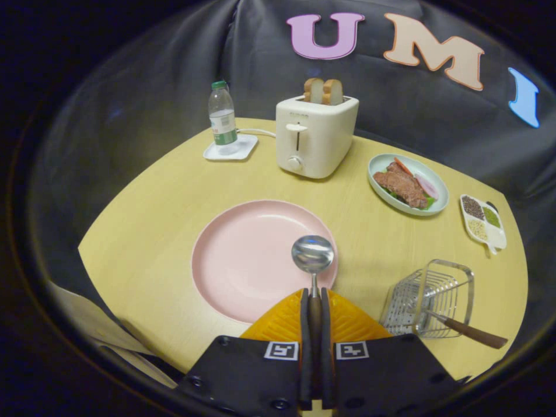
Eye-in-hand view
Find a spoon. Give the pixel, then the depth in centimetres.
[313, 258], 17 cm
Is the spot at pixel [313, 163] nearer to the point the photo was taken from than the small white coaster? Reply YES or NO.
YES
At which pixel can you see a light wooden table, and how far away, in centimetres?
[156, 208], 38 cm
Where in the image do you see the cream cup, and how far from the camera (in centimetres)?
This image doesn't seem to have a cream cup in it.
